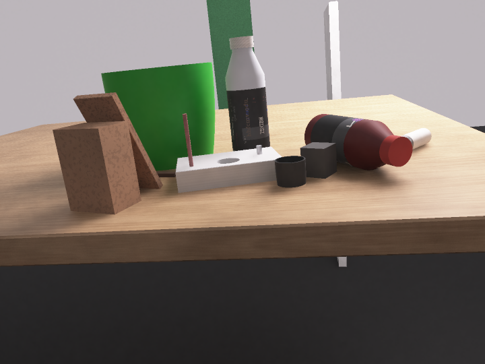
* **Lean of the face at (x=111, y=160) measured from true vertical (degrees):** 0 degrees
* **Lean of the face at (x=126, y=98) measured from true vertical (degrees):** 2 degrees
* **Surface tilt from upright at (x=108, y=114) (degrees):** 25 degrees
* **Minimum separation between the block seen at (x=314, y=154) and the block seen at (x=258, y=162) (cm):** 1.9 centimeters
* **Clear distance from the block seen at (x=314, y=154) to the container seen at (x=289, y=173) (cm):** 1.0 centimeters
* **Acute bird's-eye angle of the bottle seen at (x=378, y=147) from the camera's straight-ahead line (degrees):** 21 degrees
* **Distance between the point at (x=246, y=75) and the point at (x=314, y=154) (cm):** 14.6 centimeters
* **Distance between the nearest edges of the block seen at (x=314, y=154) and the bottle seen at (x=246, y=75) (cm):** 8.9 centimeters
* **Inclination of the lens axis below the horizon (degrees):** 16 degrees
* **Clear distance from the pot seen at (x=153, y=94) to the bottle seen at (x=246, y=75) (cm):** 2.5 centimeters
